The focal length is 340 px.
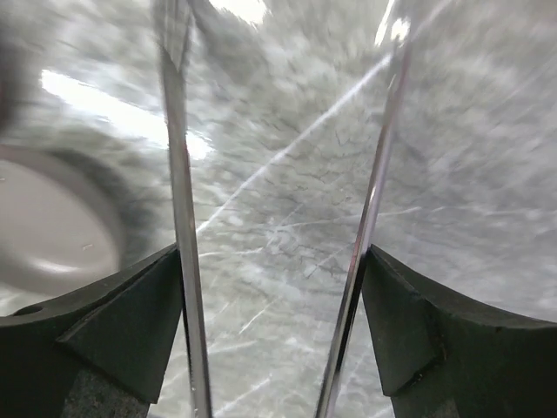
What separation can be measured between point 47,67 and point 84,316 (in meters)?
0.184

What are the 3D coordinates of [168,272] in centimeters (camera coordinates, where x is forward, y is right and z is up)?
(12.2, -4.2, -2.3)

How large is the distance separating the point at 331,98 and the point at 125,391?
16.7cm

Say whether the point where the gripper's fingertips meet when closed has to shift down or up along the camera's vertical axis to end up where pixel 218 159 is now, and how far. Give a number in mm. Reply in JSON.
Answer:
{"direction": "up", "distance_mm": 48}

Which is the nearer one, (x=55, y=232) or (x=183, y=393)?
(x=55, y=232)

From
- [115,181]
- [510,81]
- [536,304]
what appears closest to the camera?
[510,81]

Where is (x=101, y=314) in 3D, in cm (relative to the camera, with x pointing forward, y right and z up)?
(7.9, -4.3, -2.5)

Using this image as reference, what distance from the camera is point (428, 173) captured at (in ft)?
0.687

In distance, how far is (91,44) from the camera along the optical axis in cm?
18.9

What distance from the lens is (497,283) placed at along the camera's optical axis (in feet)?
0.775

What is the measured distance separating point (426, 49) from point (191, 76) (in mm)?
131

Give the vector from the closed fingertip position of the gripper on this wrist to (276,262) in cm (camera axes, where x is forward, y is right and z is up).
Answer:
(8.7, -0.1, -2.0)

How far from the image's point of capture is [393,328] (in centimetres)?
10.0

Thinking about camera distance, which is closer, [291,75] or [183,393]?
[291,75]

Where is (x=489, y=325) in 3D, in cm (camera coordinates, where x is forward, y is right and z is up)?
(6.0, 3.6, -2.1)

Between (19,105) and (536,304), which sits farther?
(536,304)

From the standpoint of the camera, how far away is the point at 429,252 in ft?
0.752

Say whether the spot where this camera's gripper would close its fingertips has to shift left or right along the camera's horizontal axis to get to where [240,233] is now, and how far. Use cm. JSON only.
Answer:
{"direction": "left", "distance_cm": 2.4}

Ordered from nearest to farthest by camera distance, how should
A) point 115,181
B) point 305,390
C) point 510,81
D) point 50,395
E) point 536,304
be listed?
point 50,395 → point 510,81 → point 115,181 → point 536,304 → point 305,390

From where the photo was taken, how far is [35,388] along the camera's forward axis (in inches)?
2.44

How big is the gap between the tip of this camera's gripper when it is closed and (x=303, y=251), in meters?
0.086

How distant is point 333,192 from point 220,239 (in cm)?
8.2

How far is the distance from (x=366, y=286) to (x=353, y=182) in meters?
0.093

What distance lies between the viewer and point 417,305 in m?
0.082

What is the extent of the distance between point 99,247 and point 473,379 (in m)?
0.235

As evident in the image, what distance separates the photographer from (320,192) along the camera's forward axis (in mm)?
216

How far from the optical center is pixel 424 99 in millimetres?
194
